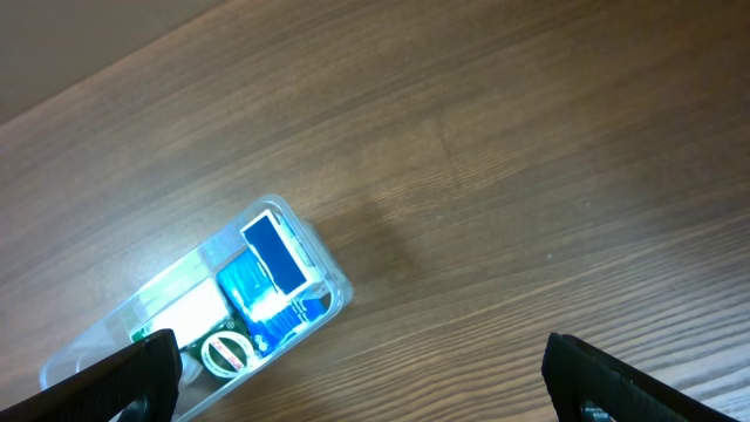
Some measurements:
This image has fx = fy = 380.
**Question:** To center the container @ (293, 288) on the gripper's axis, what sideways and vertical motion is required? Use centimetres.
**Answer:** 6.9 left and 12.8 down

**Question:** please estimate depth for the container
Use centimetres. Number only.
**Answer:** 32.9

